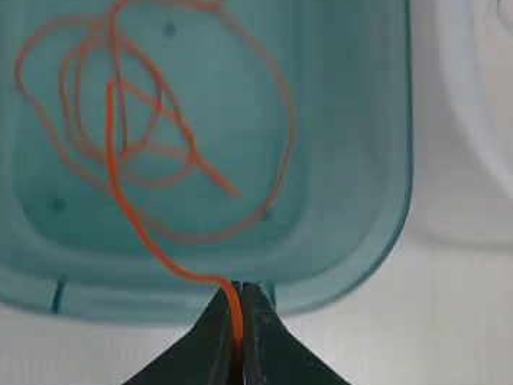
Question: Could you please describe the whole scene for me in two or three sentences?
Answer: A blue-green container with rounded corners sits on a pale surface, with a loosely looped orange cord inside it. One part of the cord rises towards the dark gripper at the bottom of the photo. Part of a white, rounded object is visible at the right edge.

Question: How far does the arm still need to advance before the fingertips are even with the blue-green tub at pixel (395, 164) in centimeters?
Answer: 13.4cm

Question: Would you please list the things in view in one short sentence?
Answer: In view are an orange cord, a blue-green container, part of a white round object, a dark gripper and a pale surface.

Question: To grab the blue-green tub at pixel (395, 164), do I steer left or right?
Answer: right

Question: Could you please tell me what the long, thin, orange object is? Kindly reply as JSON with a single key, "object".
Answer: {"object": "a cord or string"}

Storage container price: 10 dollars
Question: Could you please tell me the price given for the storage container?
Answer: The storage container's price is 10 dollars.

